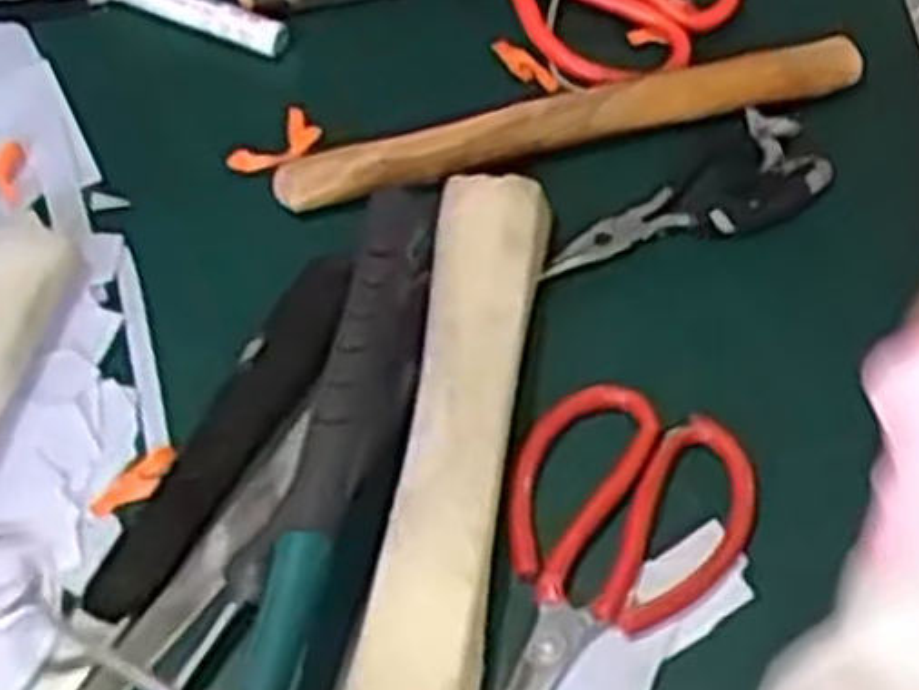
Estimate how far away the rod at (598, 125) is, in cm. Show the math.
Edge pixels: (270, 189), (863, 58)
True span ≈ 25.5 cm
Apparent span = √((863 − 270)² + (189 − 58)²) = 607 px
Focal length ≈ 1430 px
Distance = focal length × true span / apparent span = 1430 × 25.5 / 607 = 60.1 cm
